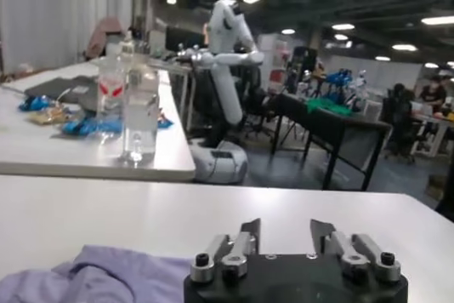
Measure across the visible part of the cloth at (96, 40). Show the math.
Actual size ≈ 66.0 cm
Opposite edges: (86, 53), (117, 19)
Apparent size = √((117 - 86)² + (53 - 19)²) = 46 px
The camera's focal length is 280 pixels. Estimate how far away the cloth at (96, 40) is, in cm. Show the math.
Depth = focal length × actual size / apparent size = 280 × 66.0 / 46 = 401.7 cm
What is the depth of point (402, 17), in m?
5.933
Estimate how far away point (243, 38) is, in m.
1.946
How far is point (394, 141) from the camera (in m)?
4.533
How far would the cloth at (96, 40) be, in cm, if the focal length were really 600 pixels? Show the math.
Depth = focal length × actual size / apparent size = 600 × 66.0 / 46 = 860.9 cm
